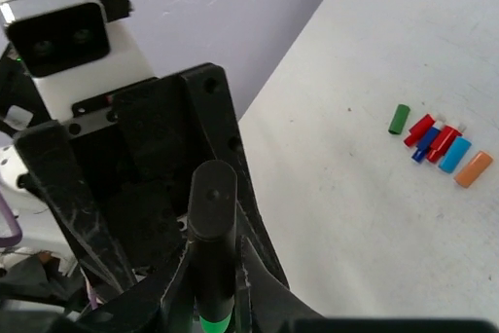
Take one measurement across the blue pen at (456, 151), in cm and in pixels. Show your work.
True span ≈ 3.0 cm
Opposite edges: (444, 170), (465, 139)
Apparent span = sqrt((465 - 444)^2 + (170 - 139)^2) = 37 px
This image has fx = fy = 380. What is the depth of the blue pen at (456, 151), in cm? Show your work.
Distance = focal length * true span / apparent span = 380 * 3.0 / 37 = 30.8 cm
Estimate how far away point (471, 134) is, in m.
0.330
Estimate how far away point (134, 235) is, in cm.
19.7
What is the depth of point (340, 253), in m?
0.411
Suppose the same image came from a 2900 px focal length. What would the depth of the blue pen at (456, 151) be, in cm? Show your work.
Distance = focal length * true span / apparent span = 2900 * 3.0 / 37 = 235.1 cm
